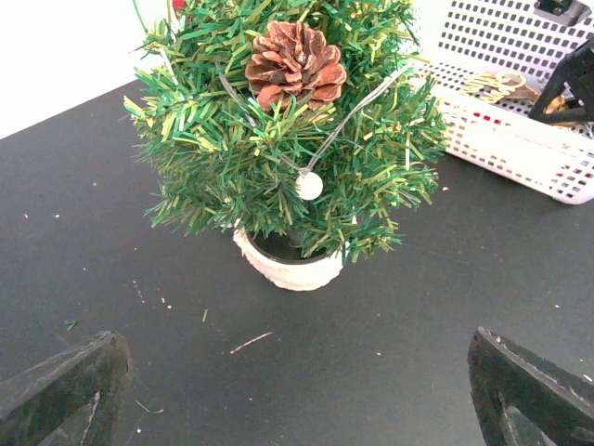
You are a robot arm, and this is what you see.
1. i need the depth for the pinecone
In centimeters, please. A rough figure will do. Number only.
15
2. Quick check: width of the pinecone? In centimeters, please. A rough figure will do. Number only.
4
